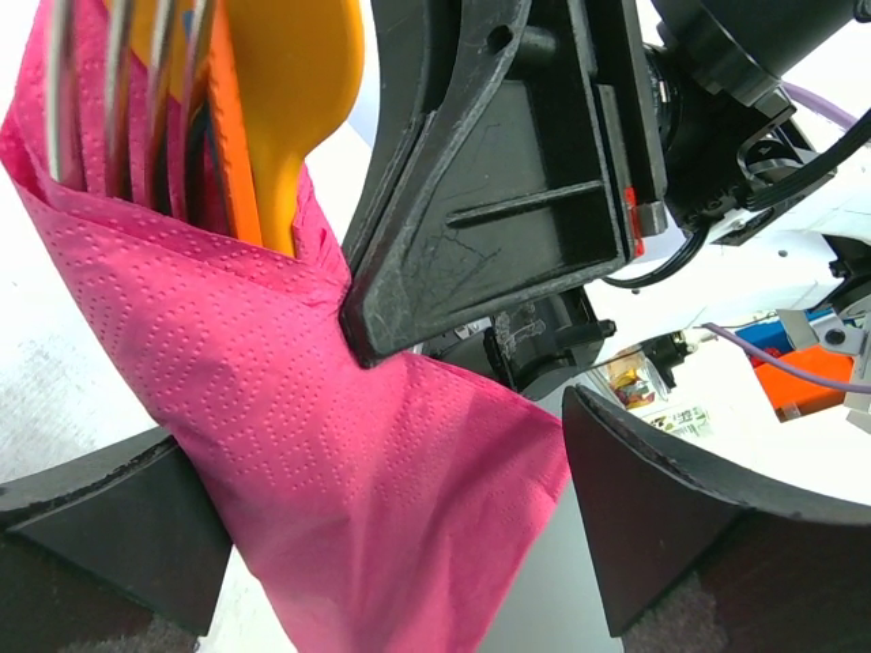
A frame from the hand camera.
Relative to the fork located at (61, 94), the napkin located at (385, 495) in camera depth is farther.
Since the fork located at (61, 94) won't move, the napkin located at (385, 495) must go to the left in the image to meet it.
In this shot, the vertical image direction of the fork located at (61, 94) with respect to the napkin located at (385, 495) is up.
